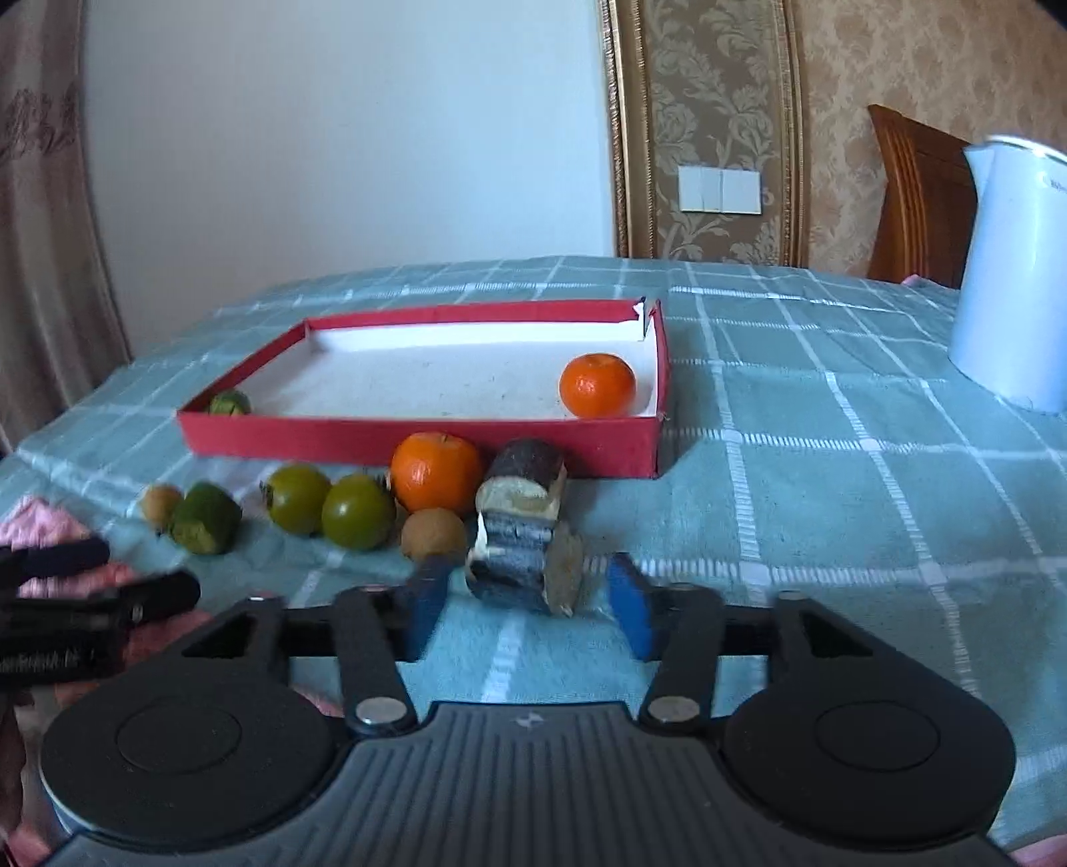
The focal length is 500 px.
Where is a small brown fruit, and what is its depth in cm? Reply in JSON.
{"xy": [434, 533], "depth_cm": 19.1}
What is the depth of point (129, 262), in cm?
86.8
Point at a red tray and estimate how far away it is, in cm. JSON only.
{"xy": [345, 440], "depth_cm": 25.9}
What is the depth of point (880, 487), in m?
0.21
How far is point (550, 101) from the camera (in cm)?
78.4
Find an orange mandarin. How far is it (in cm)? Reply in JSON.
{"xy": [596, 385], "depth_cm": 27.3}
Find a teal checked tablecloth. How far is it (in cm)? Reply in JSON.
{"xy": [833, 467], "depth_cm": 23.4}
